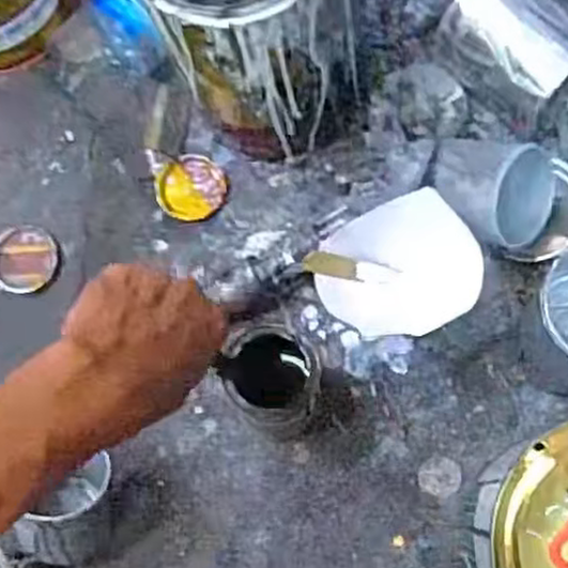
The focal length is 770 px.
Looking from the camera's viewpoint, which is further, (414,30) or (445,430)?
(414,30)

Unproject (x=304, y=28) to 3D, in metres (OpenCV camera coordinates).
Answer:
(0.017, -0.179, 0.596)

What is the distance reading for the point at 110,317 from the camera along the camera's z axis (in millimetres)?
397

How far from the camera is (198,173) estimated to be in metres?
0.760

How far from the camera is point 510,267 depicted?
672 millimetres

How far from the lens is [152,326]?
40.0cm

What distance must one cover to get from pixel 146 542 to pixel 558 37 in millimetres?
541

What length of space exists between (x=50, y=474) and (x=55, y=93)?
53.0cm

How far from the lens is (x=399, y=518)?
0.635 meters

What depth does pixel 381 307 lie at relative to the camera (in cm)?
60.4

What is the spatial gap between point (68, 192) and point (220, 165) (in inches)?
5.58

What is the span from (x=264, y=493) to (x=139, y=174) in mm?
318

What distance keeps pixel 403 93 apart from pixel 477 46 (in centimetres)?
9.4

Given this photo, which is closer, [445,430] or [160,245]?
[445,430]

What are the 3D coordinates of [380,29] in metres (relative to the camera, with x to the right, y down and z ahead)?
(0.094, -0.235, 0.778)

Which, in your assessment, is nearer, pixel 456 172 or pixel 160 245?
pixel 456 172

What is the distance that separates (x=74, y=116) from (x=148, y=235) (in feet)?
0.440

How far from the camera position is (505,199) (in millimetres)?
660

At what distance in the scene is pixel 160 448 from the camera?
68.1 centimetres

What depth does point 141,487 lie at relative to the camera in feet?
2.213

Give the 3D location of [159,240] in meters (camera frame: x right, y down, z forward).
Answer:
(-0.112, -0.036, 0.738)
